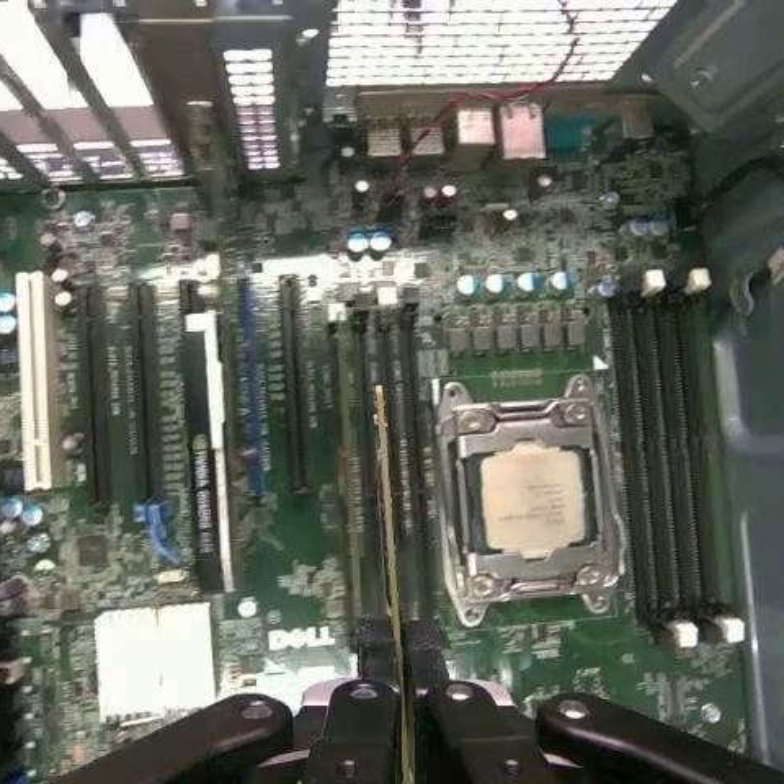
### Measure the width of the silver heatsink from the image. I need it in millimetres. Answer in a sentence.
The breadth of the silver heatsink is about 45 mm.

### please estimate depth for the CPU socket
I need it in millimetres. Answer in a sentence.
Seen from the camera, the CPU socket lies at a depth of 271 mm.

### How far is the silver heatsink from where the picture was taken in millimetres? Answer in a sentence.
The depth of the silver heatsink is 253 mm.

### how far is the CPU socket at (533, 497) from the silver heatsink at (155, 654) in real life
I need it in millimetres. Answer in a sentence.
The direct distance between the silver heatsink and the CPU socket works out to 165 mm.

